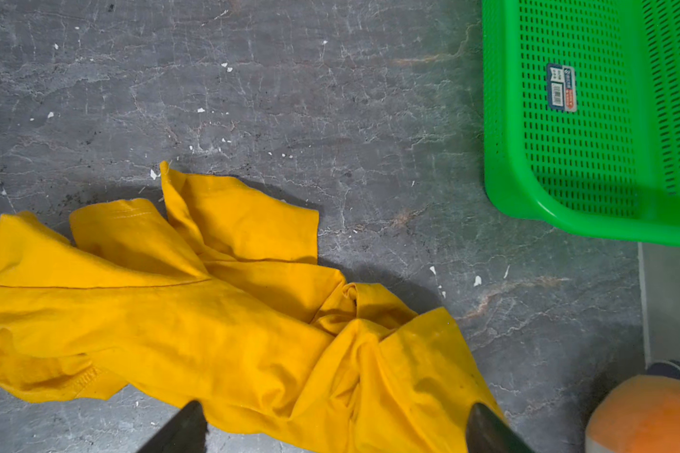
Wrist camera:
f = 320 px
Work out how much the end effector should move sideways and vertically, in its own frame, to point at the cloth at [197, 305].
left 11.4 centimeters, down 6.8 centimeters
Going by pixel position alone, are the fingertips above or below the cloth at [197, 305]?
below
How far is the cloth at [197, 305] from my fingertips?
18.9 centimeters
